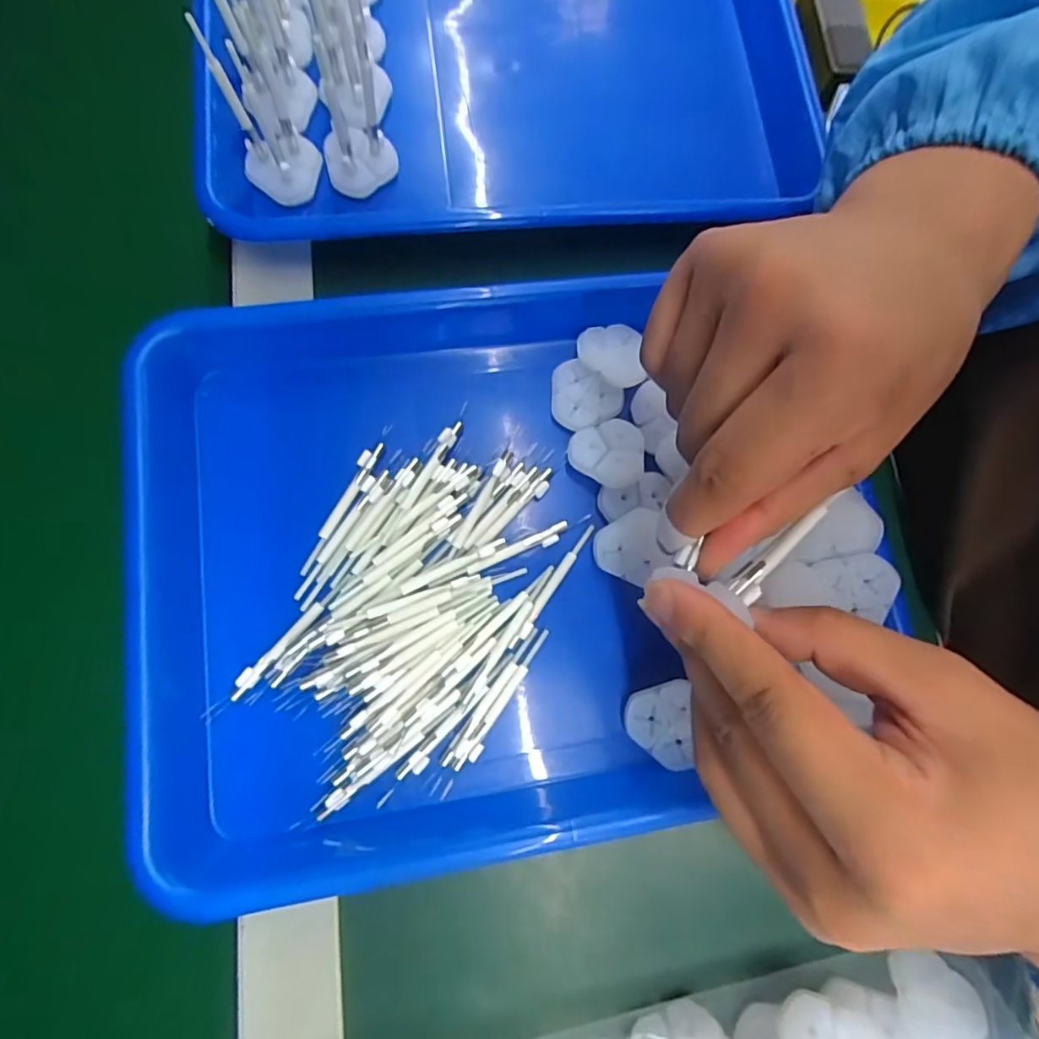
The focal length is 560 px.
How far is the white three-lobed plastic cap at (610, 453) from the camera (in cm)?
27.1
